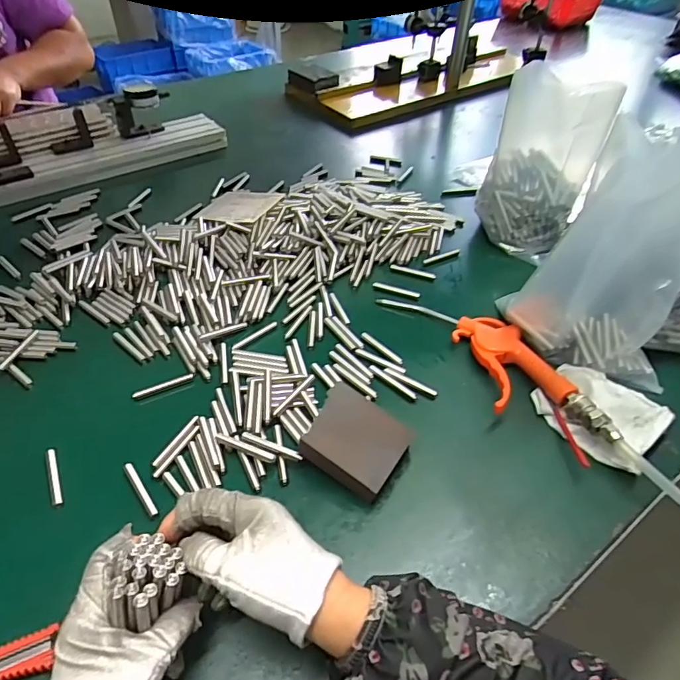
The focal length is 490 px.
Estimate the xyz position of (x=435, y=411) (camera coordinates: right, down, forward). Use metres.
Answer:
(0.091, 0.069, 0.468)

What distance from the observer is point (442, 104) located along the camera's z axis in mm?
1132

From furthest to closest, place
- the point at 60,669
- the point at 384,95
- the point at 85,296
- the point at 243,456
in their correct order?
the point at 384,95 > the point at 85,296 > the point at 243,456 > the point at 60,669

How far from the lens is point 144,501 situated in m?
0.40

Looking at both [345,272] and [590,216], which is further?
[345,272]

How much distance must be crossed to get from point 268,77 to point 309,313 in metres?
0.82

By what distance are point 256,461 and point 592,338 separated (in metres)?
0.36

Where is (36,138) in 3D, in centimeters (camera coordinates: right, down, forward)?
(-51.4, -34.0, 82.7)

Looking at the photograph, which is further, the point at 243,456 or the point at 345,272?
the point at 345,272

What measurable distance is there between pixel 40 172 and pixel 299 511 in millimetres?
699

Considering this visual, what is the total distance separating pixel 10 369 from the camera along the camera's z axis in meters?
0.50

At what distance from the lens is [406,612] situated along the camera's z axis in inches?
10.82

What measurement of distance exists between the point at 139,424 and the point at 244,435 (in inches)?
4.08

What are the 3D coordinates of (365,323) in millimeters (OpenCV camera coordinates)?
(29, -18, 554)

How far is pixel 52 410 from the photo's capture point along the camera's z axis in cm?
46.6

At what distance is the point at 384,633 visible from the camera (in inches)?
10.59

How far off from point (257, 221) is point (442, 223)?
26.4cm

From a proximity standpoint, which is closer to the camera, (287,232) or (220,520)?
(220,520)

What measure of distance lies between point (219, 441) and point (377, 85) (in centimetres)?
97.3

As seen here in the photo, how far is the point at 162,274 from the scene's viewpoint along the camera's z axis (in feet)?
2.04

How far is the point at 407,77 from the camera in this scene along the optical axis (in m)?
1.15

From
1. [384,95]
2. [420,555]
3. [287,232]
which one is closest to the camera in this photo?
[420,555]

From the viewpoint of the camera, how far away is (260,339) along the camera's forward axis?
534 mm
